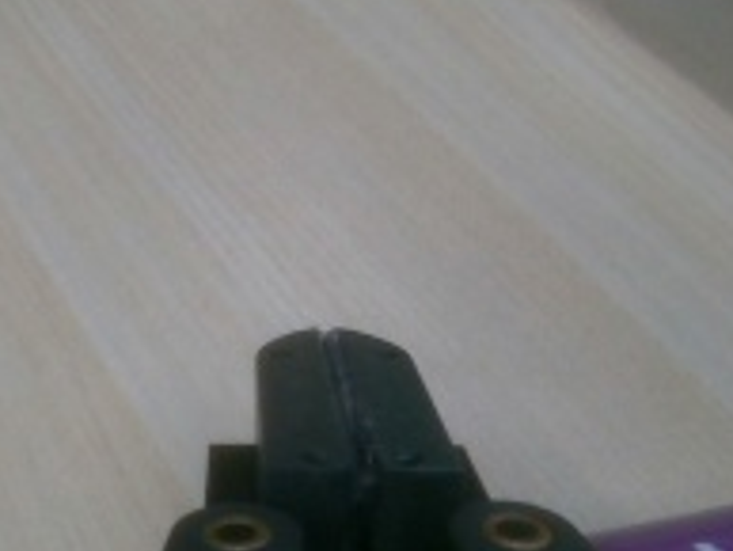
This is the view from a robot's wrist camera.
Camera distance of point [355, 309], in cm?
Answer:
Roughly 15.2cm from the viewpoint.
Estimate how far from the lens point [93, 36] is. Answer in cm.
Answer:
Close to 19.1cm.
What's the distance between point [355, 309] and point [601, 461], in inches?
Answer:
roughly 1.9in
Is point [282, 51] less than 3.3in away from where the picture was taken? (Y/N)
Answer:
N
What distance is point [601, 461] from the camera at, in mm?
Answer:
The camera is 137mm from point [601, 461].
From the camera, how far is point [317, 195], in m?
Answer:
0.166m.
